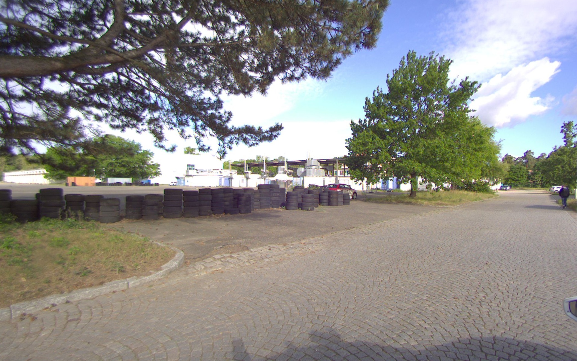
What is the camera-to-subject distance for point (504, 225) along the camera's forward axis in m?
10.4

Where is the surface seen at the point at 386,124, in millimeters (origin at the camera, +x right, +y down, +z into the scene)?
(7391, -4343, 22899)

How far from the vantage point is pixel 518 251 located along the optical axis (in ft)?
21.4

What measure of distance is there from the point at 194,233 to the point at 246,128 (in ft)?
11.9

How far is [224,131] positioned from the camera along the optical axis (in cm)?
930

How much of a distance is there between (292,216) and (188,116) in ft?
17.9

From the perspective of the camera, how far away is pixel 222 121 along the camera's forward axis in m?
10.8

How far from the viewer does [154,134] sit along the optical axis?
810 centimetres

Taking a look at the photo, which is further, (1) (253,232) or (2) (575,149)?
(2) (575,149)

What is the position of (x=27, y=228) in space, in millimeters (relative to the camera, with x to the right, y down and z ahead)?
(-5255, 878, 5901)

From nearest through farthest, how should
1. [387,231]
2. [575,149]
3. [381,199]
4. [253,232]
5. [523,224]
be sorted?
[253,232], [387,231], [523,224], [381,199], [575,149]

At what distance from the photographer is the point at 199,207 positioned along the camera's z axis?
13.0m

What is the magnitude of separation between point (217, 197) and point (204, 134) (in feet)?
14.5

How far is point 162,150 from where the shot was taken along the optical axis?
811 cm

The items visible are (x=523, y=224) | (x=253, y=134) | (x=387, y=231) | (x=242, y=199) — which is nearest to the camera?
(x=387, y=231)

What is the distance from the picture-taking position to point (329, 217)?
12109 millimetres

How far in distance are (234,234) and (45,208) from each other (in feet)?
22.1

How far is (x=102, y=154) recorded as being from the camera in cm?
844

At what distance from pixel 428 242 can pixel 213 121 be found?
7.14 m

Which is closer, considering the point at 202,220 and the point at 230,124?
the point at 230,124

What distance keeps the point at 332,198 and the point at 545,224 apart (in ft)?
37.0

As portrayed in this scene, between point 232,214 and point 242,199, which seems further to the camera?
point 242,199

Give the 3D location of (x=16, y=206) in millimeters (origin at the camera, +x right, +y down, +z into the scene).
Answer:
(-9031, 766, 9754)
